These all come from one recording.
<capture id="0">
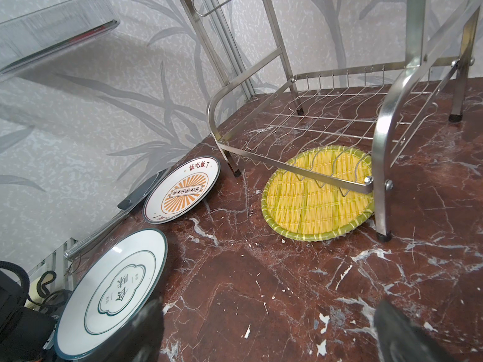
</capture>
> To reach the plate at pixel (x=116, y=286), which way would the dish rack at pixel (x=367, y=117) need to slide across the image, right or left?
left
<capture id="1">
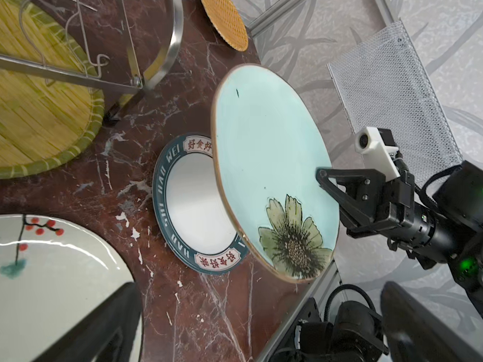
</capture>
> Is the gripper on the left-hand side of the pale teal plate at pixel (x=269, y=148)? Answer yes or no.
yes
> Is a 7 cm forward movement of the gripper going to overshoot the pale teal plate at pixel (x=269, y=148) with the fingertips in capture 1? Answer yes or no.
no
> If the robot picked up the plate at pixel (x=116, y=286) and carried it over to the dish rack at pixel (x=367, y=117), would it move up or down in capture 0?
up
